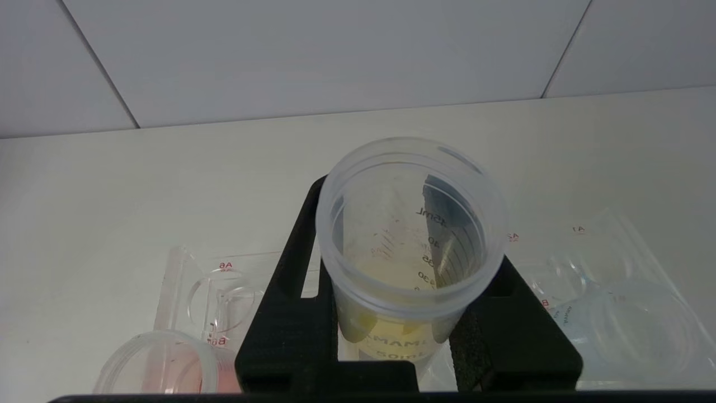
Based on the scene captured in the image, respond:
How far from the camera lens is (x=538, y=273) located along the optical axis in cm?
25.3

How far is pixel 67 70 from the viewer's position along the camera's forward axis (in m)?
0.282

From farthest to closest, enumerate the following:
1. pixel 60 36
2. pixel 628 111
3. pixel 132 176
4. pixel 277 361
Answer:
pixel 628 111 > pixel 132 176 > pixel 60 36 > pixel 277 361

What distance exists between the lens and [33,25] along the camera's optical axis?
252mm

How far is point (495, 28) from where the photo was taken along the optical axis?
301 mm

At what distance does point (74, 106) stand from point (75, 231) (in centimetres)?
11.5

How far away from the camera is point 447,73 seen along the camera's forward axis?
0.331 meters

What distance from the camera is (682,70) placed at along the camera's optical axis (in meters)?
0.364

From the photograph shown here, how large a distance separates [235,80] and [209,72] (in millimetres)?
21

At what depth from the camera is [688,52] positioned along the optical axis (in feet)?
1.137

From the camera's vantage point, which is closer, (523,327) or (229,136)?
(523,327)

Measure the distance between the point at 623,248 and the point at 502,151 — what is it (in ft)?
0.390

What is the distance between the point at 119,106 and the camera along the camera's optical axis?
12.41 inches

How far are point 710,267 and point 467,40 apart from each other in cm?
24.9

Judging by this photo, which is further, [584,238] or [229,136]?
[229,136]

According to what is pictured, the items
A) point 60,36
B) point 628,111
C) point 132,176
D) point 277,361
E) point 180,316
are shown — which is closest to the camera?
point 277,361

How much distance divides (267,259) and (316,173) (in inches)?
3.43

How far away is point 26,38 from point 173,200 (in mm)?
152

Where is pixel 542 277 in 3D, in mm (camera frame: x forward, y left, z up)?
(251, -132, -55)

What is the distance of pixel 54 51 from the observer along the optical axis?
0.882ft

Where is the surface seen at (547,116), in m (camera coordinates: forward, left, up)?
(0.353, -0.190, 0.081)

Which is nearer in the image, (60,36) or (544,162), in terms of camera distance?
(60,36)

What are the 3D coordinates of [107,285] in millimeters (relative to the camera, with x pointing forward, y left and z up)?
(247, 171, -60)
